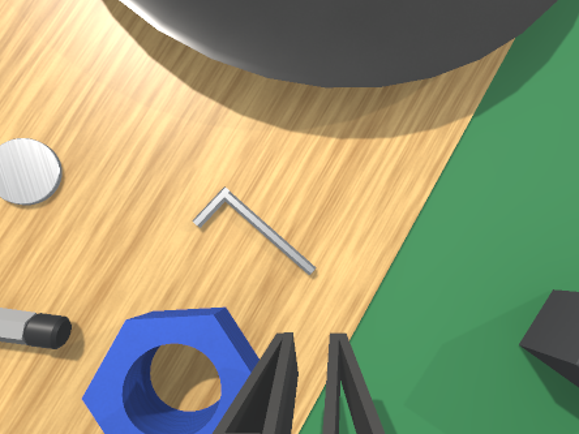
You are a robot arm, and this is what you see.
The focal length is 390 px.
1. Can you tell how far the spot at pixel (494,120) is from the camera in cm?
13.5 cm
2. What is the distance between the camera and the nut at (136,399) in cm?
11.0 cm
3. Need depth of the spot at pixel (68,72) from the camera. I need it in cm.
13.6 cm
4. From where this photo was taken, how far away is the hex key at (256,223) in cm?
12.6 cm
